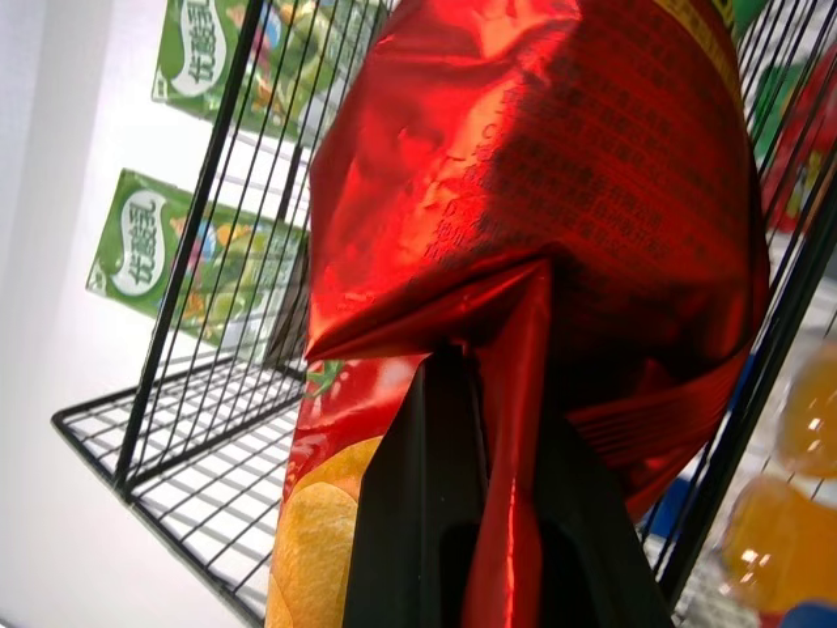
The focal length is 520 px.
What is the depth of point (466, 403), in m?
0.078
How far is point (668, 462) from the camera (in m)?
0.095
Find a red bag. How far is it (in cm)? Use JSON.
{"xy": [536, 186], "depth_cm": 7.3}
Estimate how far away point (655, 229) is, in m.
0.075
